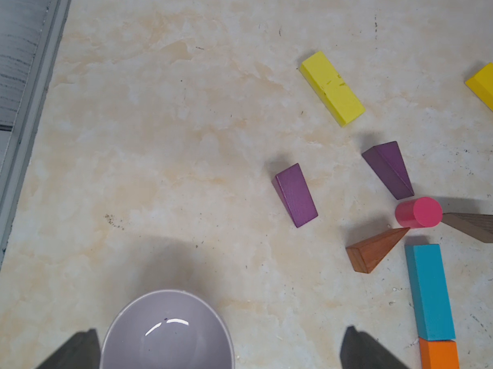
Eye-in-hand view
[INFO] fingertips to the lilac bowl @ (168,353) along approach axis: 11.3 centimetres
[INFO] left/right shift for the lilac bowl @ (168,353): left by 4.6 centimetres
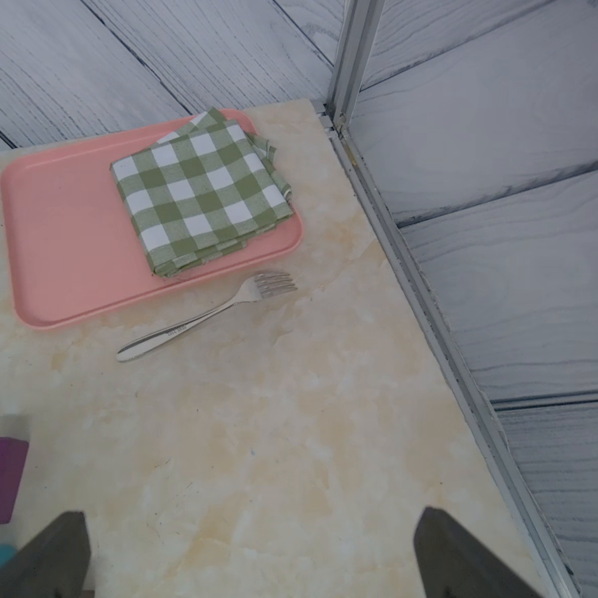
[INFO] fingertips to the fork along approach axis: 25.1 centimetres
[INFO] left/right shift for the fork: left by 5.1 centimetres
